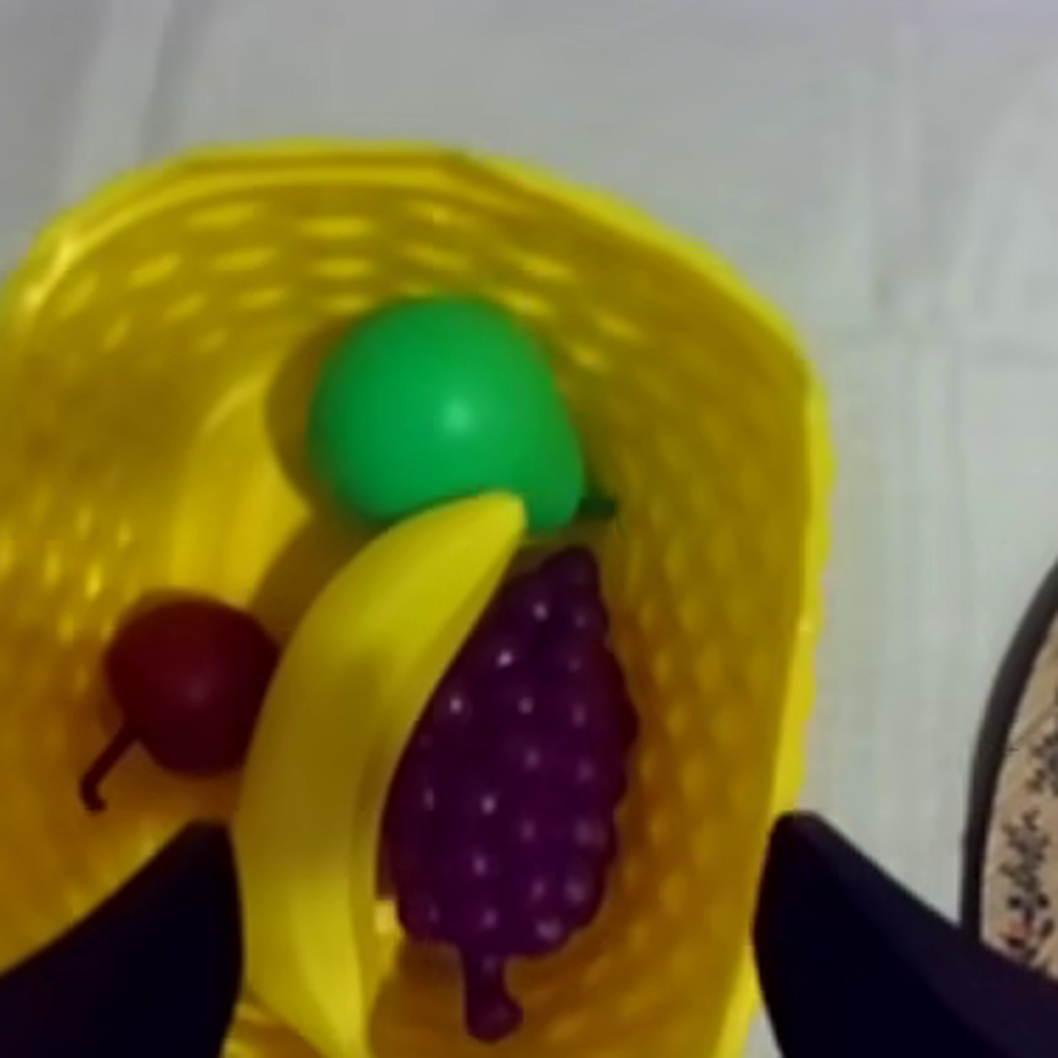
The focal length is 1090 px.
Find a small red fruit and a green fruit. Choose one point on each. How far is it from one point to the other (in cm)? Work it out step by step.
Small red fruit: at (192, 651), depth ≈ 29.0 cm
Green fruit: at (443, 429), depth ≈ 28.4 cm
Offset across the image ≈ 9.1 cm
Depth offset = 29.0 - 28.4 = 0.6 cm
Distance = sqrt(offset across the image^2 + depth offset^2) = sqrt(9.1^2 + 0.6^2) = 9.1 cm
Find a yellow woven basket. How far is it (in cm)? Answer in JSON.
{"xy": [178, 440], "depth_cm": 32.5}
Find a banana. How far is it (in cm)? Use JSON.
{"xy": [384, 628], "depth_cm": 27.0}
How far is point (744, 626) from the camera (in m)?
0.258
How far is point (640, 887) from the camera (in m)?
0.271
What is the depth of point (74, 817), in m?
0.280
